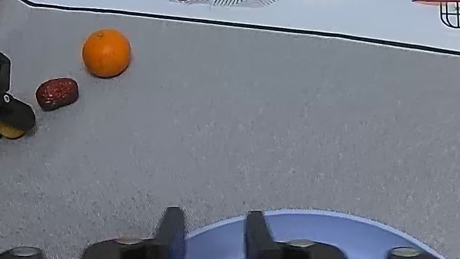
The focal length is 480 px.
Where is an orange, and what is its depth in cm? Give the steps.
Location: (105, 49)
Endpoints: (82, 53), (130, 53)
Size in pixels = 130 - 82 = 48 px
Actual size ≈ 3.8 cm
Distance = focal length × actual size / size in pixels = 480 × 3.8 / 48 = 38.0 cm
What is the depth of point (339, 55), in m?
0.362
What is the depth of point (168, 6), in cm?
43.2
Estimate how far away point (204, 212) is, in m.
0.271
